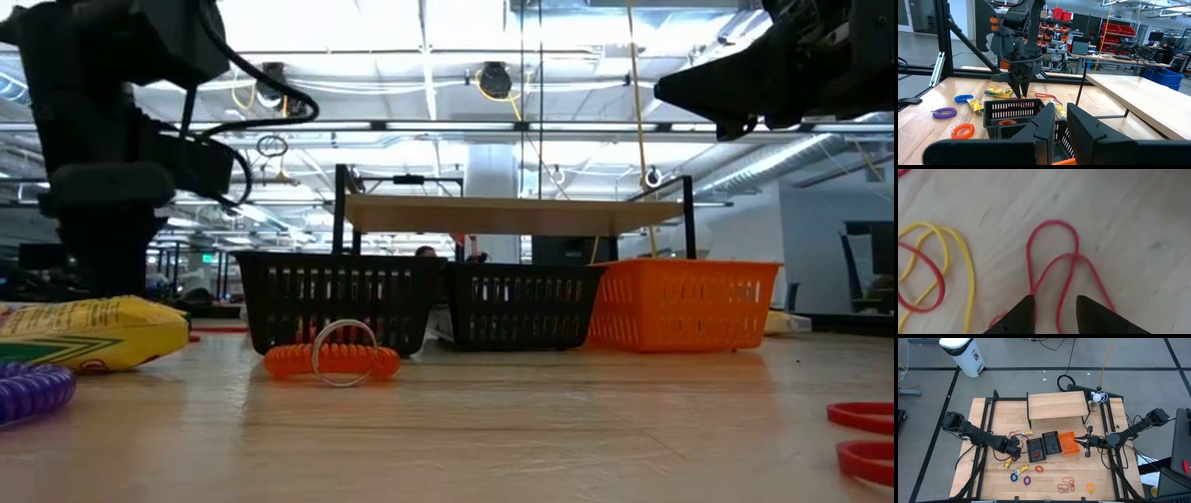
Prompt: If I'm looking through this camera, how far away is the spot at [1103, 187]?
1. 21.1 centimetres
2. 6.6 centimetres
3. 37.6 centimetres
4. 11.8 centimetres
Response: 4

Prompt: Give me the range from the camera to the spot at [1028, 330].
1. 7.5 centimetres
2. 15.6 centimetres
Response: 1

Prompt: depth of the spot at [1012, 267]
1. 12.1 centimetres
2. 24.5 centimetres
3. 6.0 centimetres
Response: 1

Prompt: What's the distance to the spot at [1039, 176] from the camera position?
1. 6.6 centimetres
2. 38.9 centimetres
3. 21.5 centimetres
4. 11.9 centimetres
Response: 4

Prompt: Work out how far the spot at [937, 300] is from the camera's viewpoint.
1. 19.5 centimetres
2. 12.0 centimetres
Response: 2

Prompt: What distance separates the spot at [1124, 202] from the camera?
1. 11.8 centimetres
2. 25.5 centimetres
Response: 1

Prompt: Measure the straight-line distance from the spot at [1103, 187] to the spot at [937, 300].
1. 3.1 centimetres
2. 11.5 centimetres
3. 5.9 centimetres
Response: 2

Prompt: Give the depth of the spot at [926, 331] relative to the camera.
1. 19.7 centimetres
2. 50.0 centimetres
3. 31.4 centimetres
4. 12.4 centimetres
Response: 4

